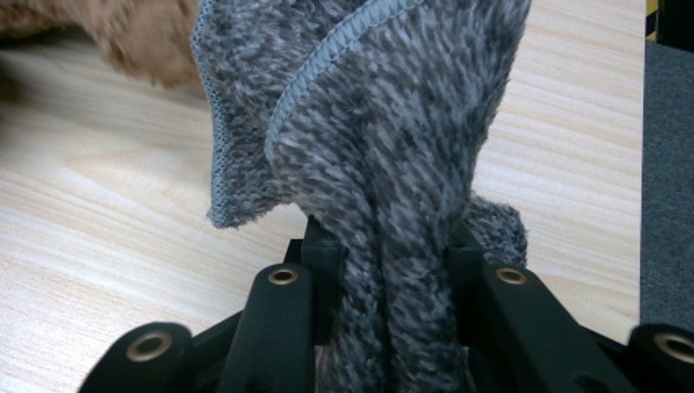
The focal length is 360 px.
The range from the camera to the spot at (550, 251) is 180 millimeters.
Of the two, the spot at (63, 257) and the spot at (406, 236), the farther is the spot at (63, 257).
The distance separating the spot at (63, 257) and the bunched grey knit cloth near (385, 140) is roughly 181 millimeters.
